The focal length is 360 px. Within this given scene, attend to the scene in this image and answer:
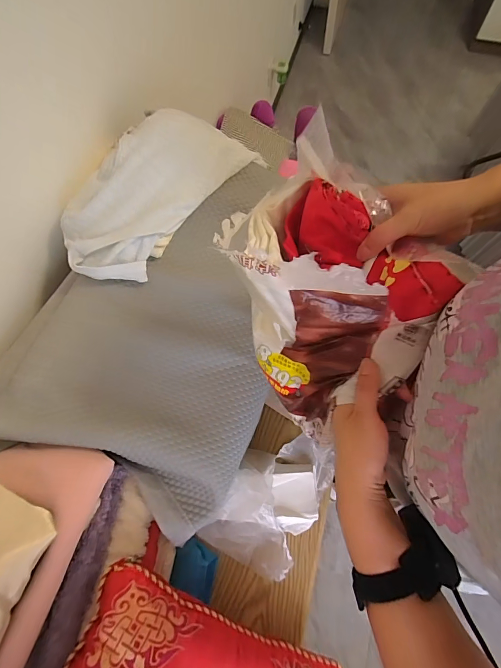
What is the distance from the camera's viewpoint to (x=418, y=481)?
0.256 metres

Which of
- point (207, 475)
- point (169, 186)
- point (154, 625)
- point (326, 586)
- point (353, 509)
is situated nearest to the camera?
point (353, 509)

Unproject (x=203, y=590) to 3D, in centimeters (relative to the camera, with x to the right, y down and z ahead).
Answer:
(-7.6, 41.7, 58.0)

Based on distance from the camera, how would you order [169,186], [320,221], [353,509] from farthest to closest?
[169,186] → [320,221] → [353,509]

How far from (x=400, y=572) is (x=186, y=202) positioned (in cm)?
55.9

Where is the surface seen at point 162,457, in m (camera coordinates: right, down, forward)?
(-0.126, 0.177, 0.510)

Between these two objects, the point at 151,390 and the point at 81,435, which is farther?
the point at 151,390

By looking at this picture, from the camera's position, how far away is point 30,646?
437 millimetres

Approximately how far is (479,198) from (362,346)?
16.7cm

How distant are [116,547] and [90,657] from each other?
0.379 ft

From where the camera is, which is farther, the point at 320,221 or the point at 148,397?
the point at 148,397

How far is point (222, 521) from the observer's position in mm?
583

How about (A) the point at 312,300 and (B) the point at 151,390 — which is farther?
(B) the point at 151,390

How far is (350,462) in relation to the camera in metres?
0.323

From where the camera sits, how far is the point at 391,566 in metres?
0.298

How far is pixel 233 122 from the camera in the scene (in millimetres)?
1253

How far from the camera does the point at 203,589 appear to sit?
581 mm

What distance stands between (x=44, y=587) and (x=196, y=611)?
191 millimetres

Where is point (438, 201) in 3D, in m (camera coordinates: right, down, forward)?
(0.169, -0.119, 0.322)

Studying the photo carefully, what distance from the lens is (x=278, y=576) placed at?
574mm

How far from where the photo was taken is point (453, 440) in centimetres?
23.5

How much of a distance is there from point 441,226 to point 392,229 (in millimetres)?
42

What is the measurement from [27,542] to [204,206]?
53.9cm
